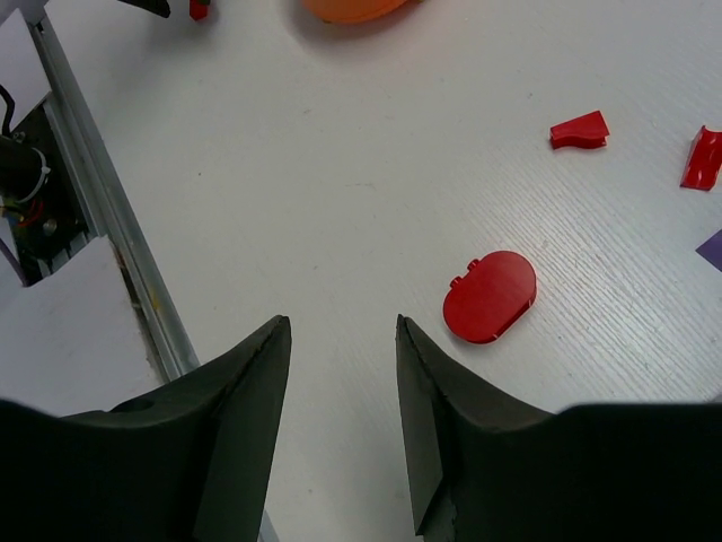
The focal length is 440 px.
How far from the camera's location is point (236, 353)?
0.11 meters

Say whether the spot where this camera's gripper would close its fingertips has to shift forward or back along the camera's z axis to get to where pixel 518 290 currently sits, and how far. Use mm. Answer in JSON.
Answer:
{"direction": "forward", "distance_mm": 118}

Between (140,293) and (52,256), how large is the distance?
0.14 meters

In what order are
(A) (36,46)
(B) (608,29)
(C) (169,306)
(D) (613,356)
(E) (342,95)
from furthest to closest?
(A) (36,46), (C) (169,306), (E) (342,95), (B) (608,29), (D) (613,356)

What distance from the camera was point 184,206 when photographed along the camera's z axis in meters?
0.43

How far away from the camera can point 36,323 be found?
47.0 centimetres

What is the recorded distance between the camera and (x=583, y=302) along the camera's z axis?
0.28m

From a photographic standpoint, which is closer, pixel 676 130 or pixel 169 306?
pixel 676 130

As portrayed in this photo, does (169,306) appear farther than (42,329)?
No

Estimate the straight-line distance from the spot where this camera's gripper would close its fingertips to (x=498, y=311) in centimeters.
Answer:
15.0

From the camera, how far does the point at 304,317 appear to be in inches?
13.92

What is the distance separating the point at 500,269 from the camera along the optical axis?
27.3cm

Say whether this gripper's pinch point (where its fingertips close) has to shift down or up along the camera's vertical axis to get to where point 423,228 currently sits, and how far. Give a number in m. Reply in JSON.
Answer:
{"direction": "up", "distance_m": 0.053}

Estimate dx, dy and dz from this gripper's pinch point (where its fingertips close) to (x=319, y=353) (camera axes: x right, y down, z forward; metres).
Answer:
(-0.026, 0.042, 0.193)

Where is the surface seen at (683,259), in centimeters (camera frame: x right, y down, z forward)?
(19.5, -1.1, 26.5)

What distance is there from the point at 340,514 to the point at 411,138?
286mm

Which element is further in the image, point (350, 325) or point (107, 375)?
point (107, 375)

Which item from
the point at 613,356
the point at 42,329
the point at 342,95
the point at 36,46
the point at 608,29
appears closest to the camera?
the point at 613,356

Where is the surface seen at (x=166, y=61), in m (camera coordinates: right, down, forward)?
(-0.216, -0.239, 0.483)

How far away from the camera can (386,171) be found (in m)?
0.35

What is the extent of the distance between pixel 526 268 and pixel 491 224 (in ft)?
0.18

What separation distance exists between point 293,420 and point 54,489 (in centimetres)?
31.2

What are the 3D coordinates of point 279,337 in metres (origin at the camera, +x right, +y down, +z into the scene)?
(-0.024, 0.017, 0.129)

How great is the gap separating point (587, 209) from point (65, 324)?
0.49 meters

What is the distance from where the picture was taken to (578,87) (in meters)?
0.31

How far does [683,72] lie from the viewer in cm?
28.6

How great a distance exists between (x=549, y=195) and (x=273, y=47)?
11.78 inches
